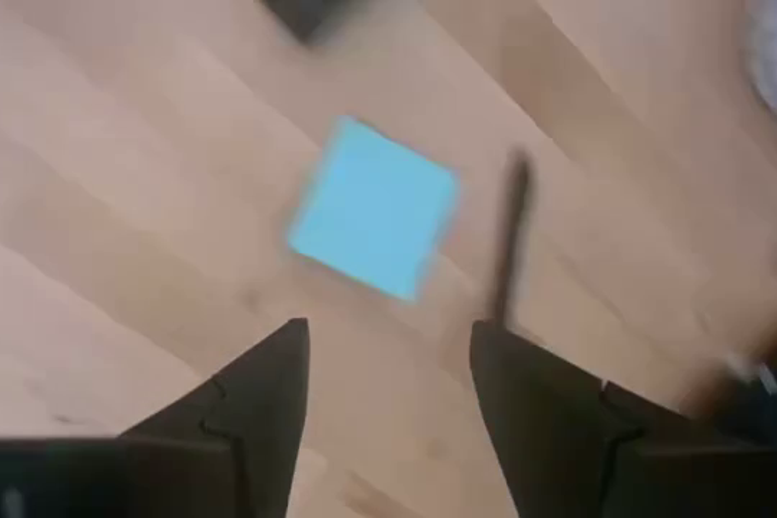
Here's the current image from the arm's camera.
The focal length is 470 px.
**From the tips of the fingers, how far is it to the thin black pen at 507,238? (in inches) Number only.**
7.6

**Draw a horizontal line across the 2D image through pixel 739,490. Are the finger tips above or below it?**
above

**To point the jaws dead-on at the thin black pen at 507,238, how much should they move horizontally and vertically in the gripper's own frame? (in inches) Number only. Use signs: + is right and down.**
(3.4, 1.2)

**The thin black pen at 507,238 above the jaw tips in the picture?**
yes

